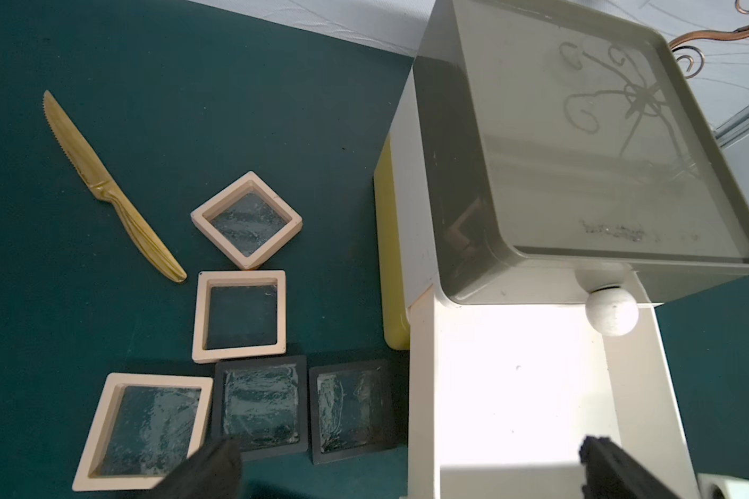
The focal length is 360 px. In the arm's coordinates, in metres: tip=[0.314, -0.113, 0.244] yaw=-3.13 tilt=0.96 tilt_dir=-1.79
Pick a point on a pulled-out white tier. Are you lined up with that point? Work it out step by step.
Pulled-out white tier: pixel (513, 391)
Spot straight below the gripper: (327, 452)
Gap right in the picture ≈ 0.133 m
Gap up in the picture ≈ 0.040 m
Picture right, in the arm's axes = (cos(yaw), sin(yaw)) = (cos(-3.13), sin(-3.13)) = (-1.000, -0.012)
Picture up, in the arm's axes = (-sin(yaw), cos(yaw)) = (0.012, -1.000)
Move = gap right * picture right + gap up * picture up = 0.133 * (-1.000, -0.012) + 0.040 * (0.012, -1.000) = (-0.133, -0.042) m
Target = tip + move = (0.314, -0.113) + (-0.133, -0.042) = (0.181, -0.155) m
Length of the move = sqrt((-0.133)^2 + (-0.042)^2) = 0.139 m
Lined up (within 0.02 m)? 0.139 >= 0.02, so no
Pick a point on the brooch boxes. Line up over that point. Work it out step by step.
Brooch boxes: pixel (239, 309)
Spot straight below the gripper: (327, 452)
Gap right in the picture ≈ -0.086 m
Gap up in the picture ≈ 0.106 m
Picture right, in the arm's axes = (cos(yaw), sin(yaw)) = (cos(-3.13), sin(-3.13)) = (-1.000, -0.012)
Picture up, in the arm's axes = (-sin(yaw), cos(yaw)) = (0.012, -1.000)
Move = gap right * picture right + gap up * picture up = -0.086 * (-1.000, -0.012) + 0.106 * (0.012, -1.000) = (0.087, -0.105) m
Target = tip + move = (0.314, -0.113) + (0.087, -0.105) = (0.401, -0.218) m
Length of the move = sqrt(0.087^2 + (-0.105)^2) = 0.136 m
Lined up already (within 0.02 m)? 0.136 >= 0.02, so no
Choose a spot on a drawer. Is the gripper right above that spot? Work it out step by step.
Drawer: pixel (585, 130)
Spot straight below the gripper: (327, 452)
Gap right in the picture ≈ 0.120 m
Gap up in the picture ≈ 0.168 m
Picture right, in the arm's axes = (cos(yaw), sin(yaw)) = (cos(-3.13), sin(-3.13)) = (-1.000, -0.012)
Picture up, in the arm's axes = (-sin(yaw), cos(yaw)) = (0.012, -1.000)
Move = gap right * picture right + gap up * picture up = 0.120 * (-1.000, -0.012) + 0.168 * (0.012, -1.000) = (-0.118, -0.169) m
Target = tip + move = (0.314, -0.113) + (-0.118, -0.169) = (0.196, -0.282) m
Length of the move = sqrt((-0.118)^2 + (-0.169)^2) = 0.206 m
Lined up (within 0.02 m)? 0.206 >= 0.02, so no
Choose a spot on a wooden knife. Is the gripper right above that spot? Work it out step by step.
Wooden knife: pixel (109, 186)
Spot straight below the gripper: (327, 452)
Gap right in the picture ≈ -0.211 m
Gap up in the picture ≈ 0.198 m
Picture right, in the arm's axes = (cos(yaw), sin(yaw)) = (cos(-3.13), sin(-3.13)) = (-1.000, -0.012)
Picture up, in the arm's axes = (-sin(yaw), cos(yaw)) = (0.012, -1.000)
Move = gap right * picture right + gap up * picture up = -0.211 * (-1.000, -0.012) + 0.198 * (0.012, -1.000) = (0.213, -0.195) m
Target = tip + move = (0.314, -0.113) + (0.213, -0.195) = (0.527, -0.308) m
Length of the move = sqrt(0.213^2 + (-0.195)^2) = 0.289 m
Lined up (within 0.02 m)? 0.289 >= 0.02, so no
